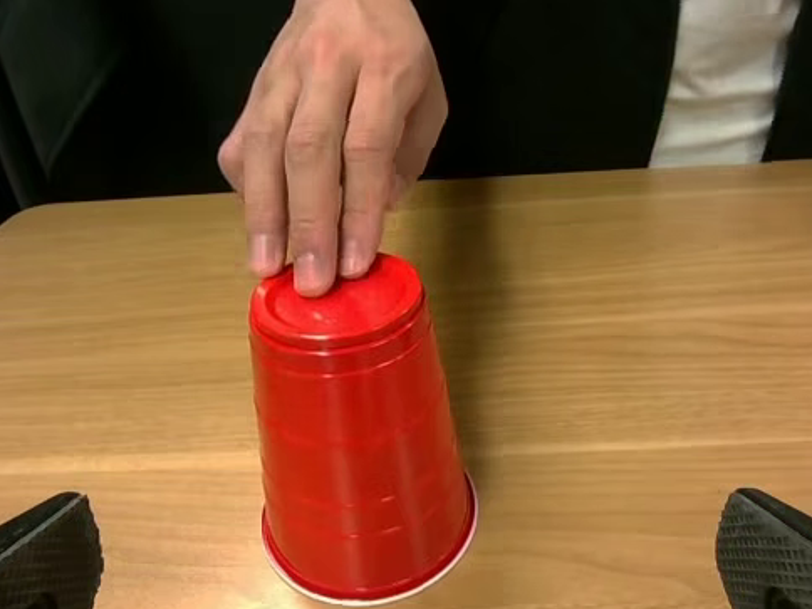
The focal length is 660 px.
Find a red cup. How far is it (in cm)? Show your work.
Pixel: (371, 509)
Opposite edges: (260, 447), (451, 418)
Apparent size = sqrt((451 - 260)**2 + (447 - 418)**2) = 193 px
Real size ~ 7.1 cm
Depth = focal length * real size / apparent size = 660 * 7.1 / 193 = 24.3 cm
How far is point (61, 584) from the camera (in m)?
0.072
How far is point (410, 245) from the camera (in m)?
0.503
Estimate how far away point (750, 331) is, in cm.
38.0
